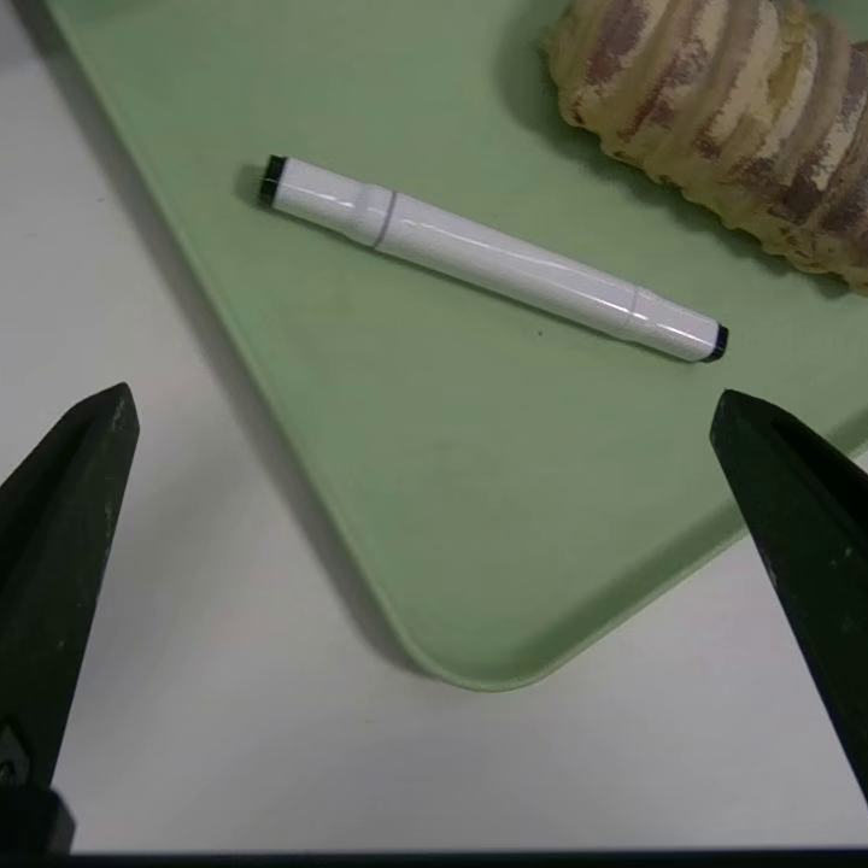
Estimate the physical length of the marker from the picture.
150 millimeters
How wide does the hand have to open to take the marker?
17 millimeters
